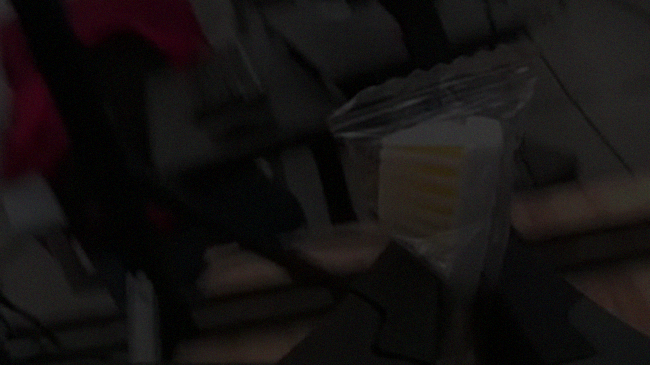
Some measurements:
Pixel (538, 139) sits 2.77m from the camera.
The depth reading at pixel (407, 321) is 0.07m.
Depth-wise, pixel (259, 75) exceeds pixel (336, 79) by 0.23m.
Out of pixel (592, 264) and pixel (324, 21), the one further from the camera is pixel (324, 21).
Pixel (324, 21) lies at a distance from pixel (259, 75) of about 0.21m.
